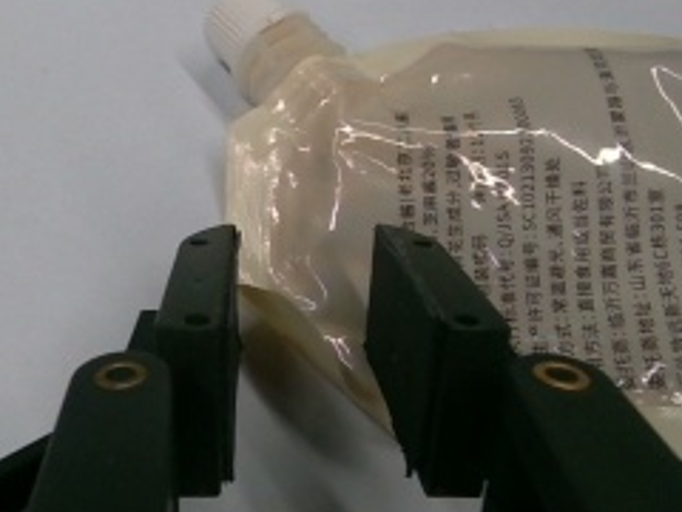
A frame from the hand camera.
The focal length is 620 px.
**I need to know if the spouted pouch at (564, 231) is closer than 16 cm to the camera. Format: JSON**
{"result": true}

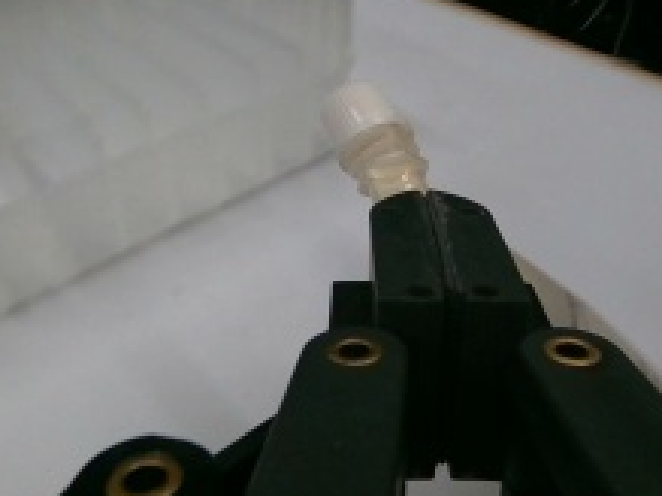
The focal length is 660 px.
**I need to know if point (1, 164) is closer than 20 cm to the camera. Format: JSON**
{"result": false}

